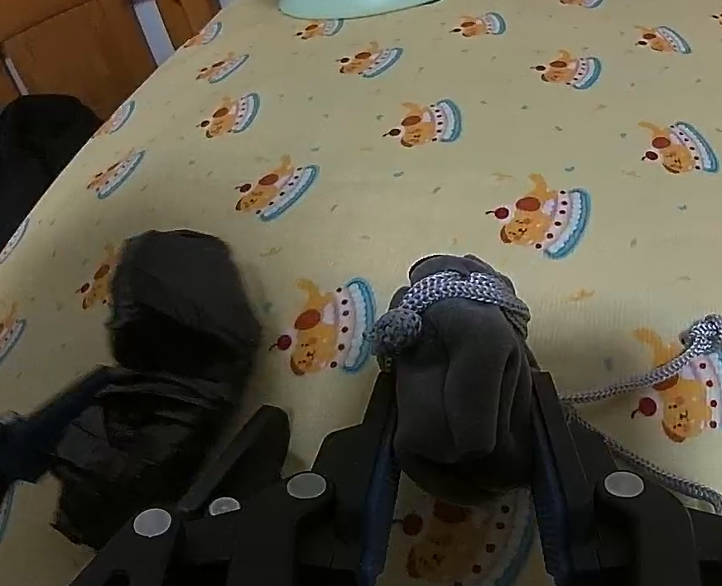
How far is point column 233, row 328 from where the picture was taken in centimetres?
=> Looks like 14.8 centimeters.
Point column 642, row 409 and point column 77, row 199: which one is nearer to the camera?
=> Point column 642, row 409 sits closer.
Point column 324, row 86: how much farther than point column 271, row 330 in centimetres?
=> I'd say 9.8 centimeters.
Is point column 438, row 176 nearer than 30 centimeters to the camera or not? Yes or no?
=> yes
